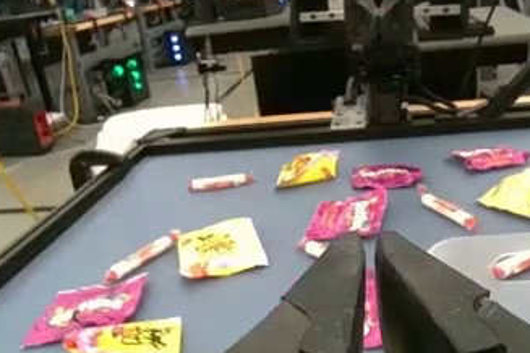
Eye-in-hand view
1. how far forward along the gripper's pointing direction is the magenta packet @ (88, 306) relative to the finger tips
About 25.3 cm
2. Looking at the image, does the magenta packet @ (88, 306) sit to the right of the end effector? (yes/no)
No
